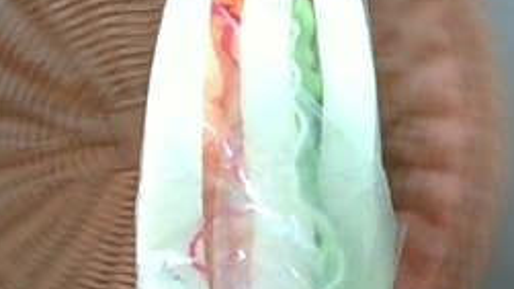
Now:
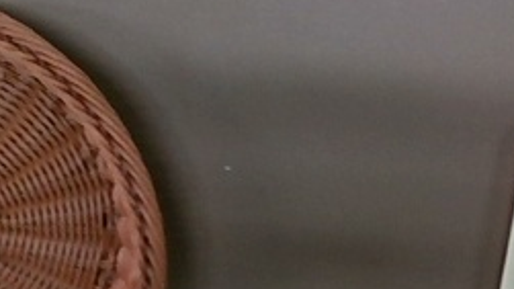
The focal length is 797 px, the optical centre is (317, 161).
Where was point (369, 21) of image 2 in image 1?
out of view
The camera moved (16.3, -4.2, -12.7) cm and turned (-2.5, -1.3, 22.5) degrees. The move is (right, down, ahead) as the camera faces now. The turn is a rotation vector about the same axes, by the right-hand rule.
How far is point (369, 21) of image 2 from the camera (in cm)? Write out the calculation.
Match in image 1: out of view, so can't triangulate
Depth by eye ≈ 45.5 cm
